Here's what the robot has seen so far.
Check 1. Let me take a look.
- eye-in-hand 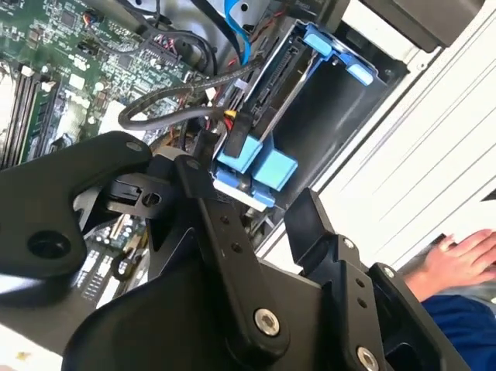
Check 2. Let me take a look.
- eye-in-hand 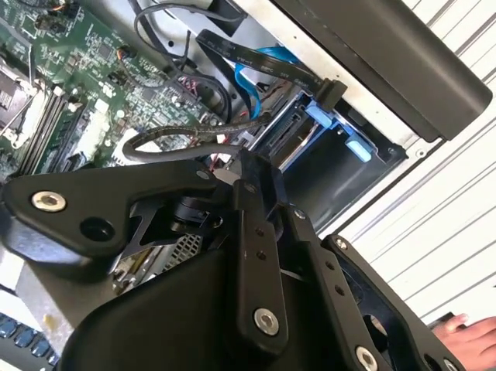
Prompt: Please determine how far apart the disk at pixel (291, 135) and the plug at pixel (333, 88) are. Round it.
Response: 6 cm

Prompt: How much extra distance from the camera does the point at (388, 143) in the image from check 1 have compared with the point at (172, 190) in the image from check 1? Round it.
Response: 26 cm

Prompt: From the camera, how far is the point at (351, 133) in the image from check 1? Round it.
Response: 20 cm

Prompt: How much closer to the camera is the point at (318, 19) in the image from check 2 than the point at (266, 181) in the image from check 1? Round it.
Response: 7 cm

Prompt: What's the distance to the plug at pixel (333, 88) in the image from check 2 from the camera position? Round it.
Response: 13 cm

